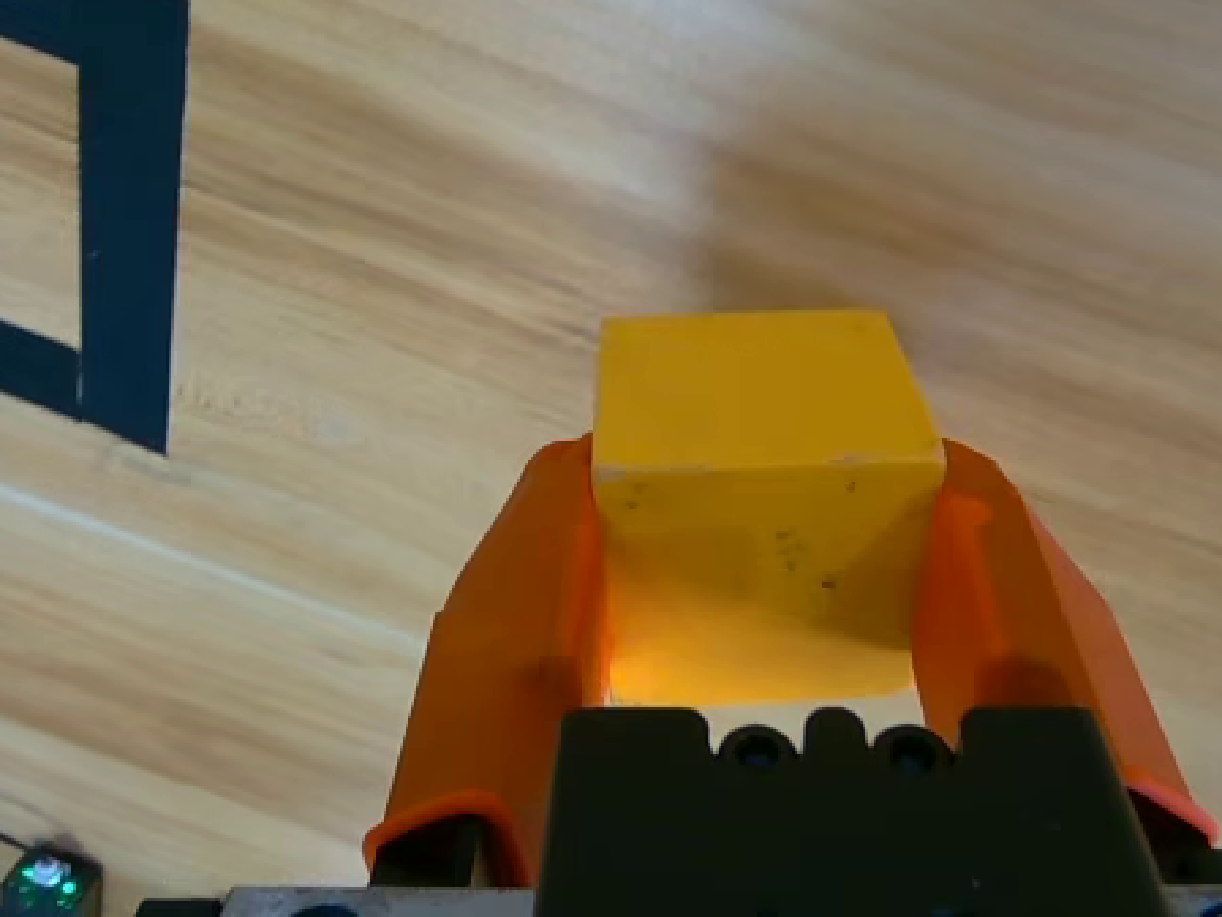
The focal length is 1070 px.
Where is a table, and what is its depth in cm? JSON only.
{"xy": [1149, 151], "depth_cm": 16.3}
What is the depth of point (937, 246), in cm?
17.7
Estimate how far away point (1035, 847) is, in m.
0.07
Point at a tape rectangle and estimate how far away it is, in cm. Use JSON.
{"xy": [115, 205], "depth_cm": 20.0}
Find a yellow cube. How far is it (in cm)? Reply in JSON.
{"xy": [763, 463], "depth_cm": 12.3}
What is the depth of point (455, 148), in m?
0.18
